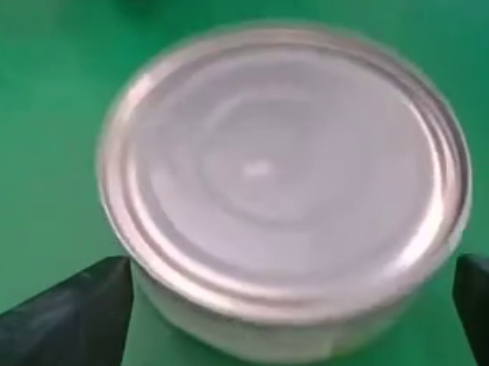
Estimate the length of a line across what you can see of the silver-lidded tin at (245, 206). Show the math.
Actual size: about 7.7 cm
Edges: (135, 259), (450, 109)
Size in the image = sqrt((450 - 135)^2 + (259 - 109)^2) = 349 px
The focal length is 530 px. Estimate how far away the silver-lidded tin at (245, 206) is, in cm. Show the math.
Depth = focal length * actual size / size in the image = 530 * 7.7 / 349 = 11.7 cm
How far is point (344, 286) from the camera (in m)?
0.101
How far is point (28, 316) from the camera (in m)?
0.077
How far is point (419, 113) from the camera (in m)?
0.120
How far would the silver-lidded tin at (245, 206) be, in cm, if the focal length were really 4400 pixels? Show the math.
Depth = focal length * actual size / size in the image = 4400 * 7.7 / 349 = 97.1 cm
